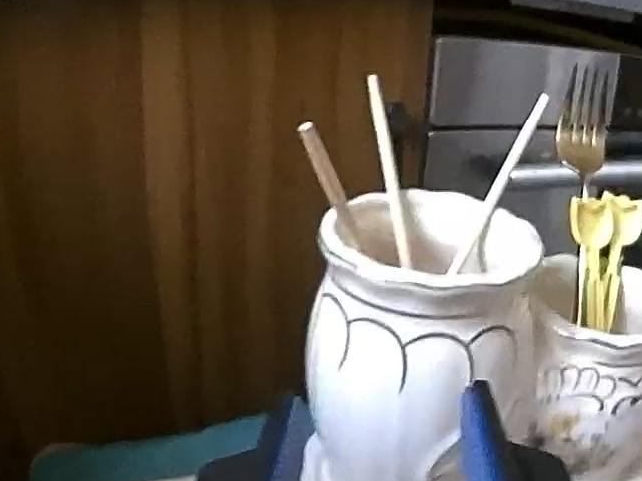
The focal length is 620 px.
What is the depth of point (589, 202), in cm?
28.5
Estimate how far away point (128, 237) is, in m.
0.418
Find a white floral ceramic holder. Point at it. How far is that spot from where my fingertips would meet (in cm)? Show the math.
Where the fingertips would meet: pixel (383, 415), depth ~ 13.1 cm
White floral ceramic holder: pixel (398, 342), depth ~ 21.0 cm
Forward = object depth - fingertip depth = 21.0 - 13.1 = 7.9 cm
Right of the fingertips ~ 0.5 cm
Down from the fingertips ~ -0.5 cm
Total distance = sqrt(forward**2 + right**2 + down**2) = sqrt(7.9**2 + 0.5**2 + (-0.5)**2) = 7.9 cm
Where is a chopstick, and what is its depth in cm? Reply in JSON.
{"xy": [486, 211], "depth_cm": 24.9}
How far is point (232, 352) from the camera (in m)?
0.495
